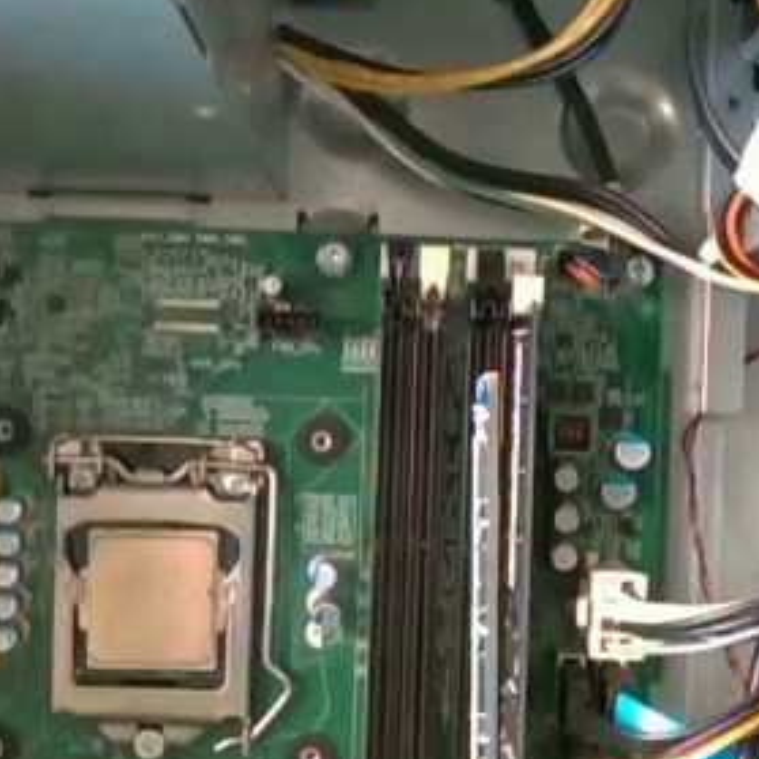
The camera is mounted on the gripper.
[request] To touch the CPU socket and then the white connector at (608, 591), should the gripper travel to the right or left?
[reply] right
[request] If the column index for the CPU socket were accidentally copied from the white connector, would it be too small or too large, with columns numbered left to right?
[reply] too large
